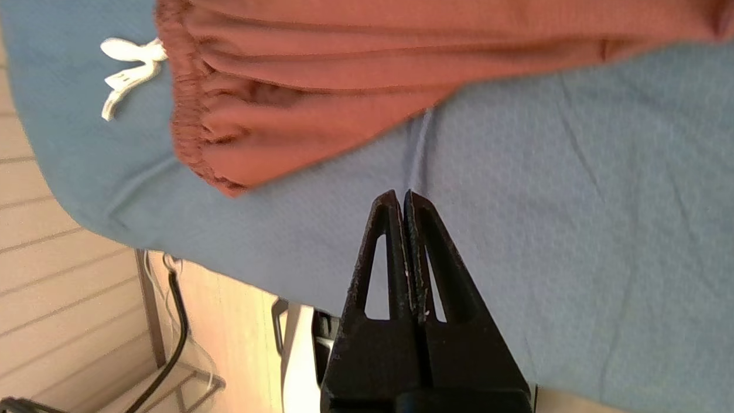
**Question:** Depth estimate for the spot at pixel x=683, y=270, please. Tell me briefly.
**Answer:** Approximately 0.205 meters.

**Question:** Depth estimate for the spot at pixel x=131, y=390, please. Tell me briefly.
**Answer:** Approximately 1.670 meters.

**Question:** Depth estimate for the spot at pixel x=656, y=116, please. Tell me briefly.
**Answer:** Approximately 0.196 meters.

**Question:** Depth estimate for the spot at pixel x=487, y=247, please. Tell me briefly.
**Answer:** Approximately 0.251 meters.

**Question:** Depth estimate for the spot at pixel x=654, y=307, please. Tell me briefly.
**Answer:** Approximately 0.216 meters.

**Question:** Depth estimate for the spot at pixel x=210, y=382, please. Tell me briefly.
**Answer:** Approximately 1.612 meters.

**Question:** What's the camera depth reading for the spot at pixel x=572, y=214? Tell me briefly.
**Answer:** It's roughly 0.221 meters from the lens.

